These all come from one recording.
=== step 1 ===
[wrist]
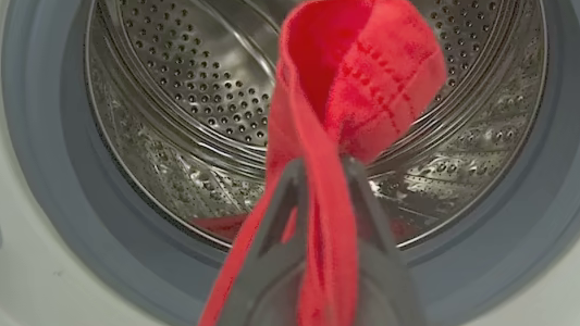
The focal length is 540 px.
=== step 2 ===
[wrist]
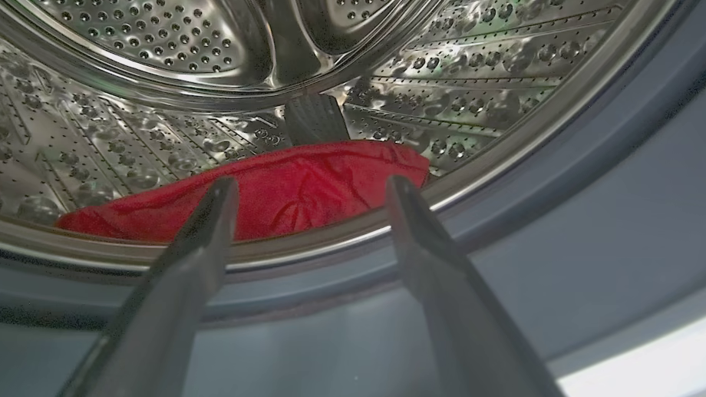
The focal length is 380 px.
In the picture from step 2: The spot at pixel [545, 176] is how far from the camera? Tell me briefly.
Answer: 190 mm from the camera.
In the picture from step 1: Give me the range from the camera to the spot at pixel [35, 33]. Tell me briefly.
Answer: Roughly 272 mm.
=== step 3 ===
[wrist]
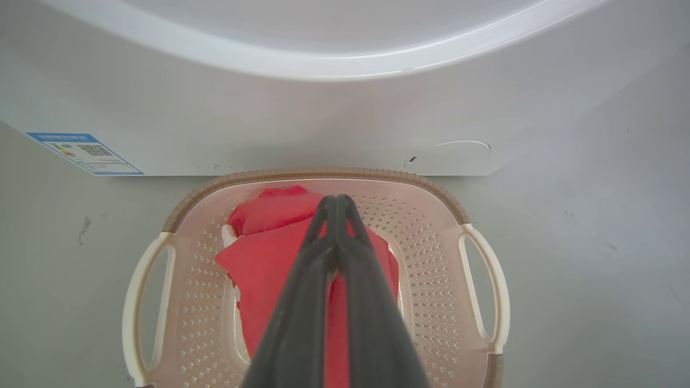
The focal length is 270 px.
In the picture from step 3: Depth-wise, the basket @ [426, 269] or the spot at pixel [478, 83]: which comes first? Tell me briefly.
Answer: Going with the spot at pixel [478, 83].
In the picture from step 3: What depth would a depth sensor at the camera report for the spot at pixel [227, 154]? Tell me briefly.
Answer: 338 mm from the camera.
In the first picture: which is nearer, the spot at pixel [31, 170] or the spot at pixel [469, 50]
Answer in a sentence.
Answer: The spot at pixel [31, 170] is closer.
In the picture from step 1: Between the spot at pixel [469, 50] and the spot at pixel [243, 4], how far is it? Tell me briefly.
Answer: 295 mm
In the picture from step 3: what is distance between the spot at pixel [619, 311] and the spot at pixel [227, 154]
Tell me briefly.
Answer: approx 670 mm
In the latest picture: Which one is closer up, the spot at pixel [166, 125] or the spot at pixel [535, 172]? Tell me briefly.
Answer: The spot at pixel [166, 125], by the look of it.
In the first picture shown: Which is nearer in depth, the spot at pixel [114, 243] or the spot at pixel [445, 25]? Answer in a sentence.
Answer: The closer one is the spot at pixel [114, 243].
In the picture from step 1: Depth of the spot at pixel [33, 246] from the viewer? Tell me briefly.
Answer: Roughly 346 mm.
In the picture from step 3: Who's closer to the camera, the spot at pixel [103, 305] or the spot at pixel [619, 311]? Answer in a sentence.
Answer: The spot at pixel [103, 305] is closest.
